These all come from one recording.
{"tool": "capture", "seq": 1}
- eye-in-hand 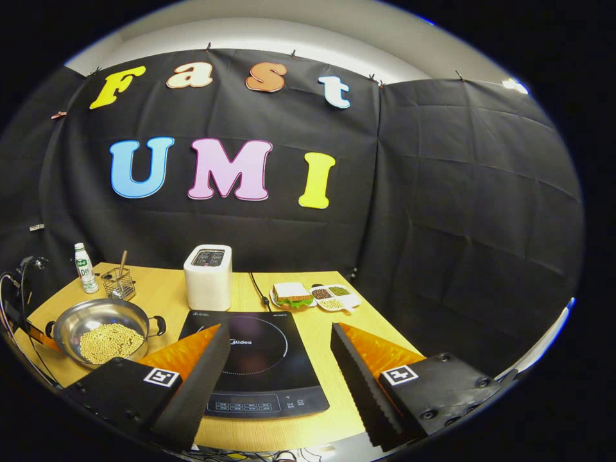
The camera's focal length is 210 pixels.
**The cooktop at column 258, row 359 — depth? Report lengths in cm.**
31.3 cm

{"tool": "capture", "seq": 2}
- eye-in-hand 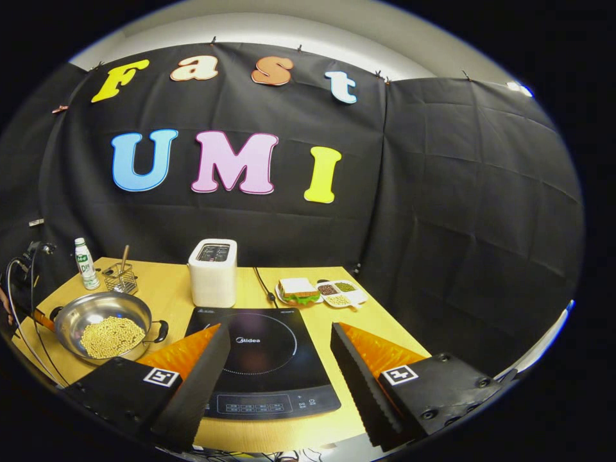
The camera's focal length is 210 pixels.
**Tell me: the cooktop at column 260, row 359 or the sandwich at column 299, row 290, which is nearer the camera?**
the cooktop

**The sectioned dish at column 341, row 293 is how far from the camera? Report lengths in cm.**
66.1 cm

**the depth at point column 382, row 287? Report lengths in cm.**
106.7 cm

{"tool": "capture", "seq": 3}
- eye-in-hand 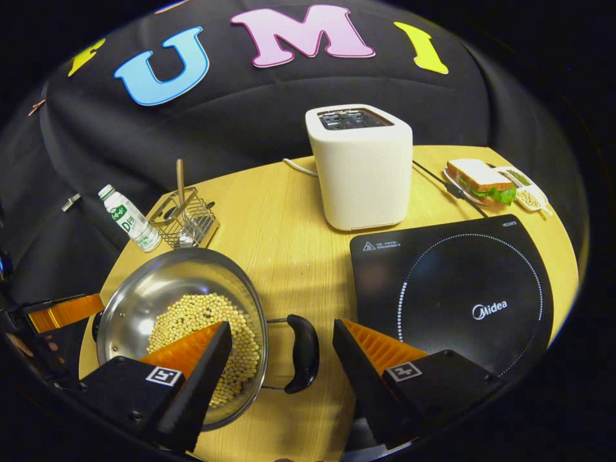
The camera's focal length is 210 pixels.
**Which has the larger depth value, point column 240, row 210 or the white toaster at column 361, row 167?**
point column 240, row 210

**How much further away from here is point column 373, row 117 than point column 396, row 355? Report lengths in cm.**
18.4 cm

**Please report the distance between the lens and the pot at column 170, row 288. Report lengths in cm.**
25.2 cm

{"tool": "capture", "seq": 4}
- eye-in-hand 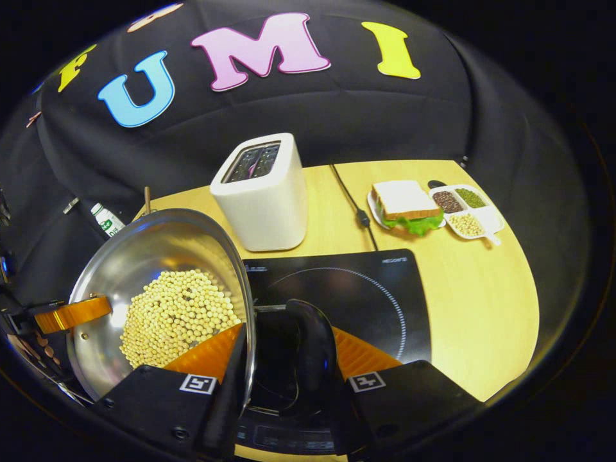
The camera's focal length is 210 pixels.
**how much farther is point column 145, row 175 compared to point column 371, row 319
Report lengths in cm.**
41.3 cm

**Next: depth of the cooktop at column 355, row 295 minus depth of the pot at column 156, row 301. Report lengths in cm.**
6.7 cm

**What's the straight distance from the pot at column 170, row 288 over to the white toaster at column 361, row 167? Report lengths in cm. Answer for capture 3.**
32.7 cm

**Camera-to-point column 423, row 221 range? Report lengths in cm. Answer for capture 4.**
32.4 cm

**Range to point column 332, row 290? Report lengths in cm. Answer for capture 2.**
68.0 cm

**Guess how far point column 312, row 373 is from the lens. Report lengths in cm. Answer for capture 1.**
29.2 cm

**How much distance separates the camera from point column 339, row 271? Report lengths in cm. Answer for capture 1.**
117.8 cm

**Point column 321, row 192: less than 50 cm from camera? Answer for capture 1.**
no

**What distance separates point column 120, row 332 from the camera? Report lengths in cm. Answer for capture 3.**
17.6 cm

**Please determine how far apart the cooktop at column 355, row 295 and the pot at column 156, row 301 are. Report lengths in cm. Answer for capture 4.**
24.1 cm

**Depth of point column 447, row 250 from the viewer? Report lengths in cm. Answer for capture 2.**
79.7 cm

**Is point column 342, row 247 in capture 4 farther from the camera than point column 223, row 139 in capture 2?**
no

